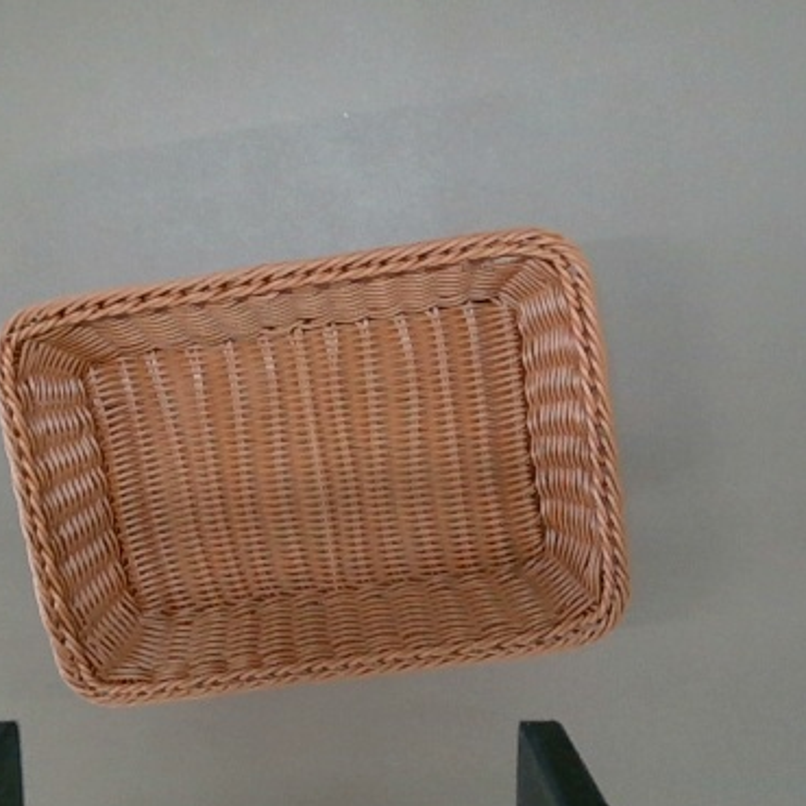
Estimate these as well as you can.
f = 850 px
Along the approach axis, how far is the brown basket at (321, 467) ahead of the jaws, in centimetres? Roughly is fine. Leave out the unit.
38
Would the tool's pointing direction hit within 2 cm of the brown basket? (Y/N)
Y
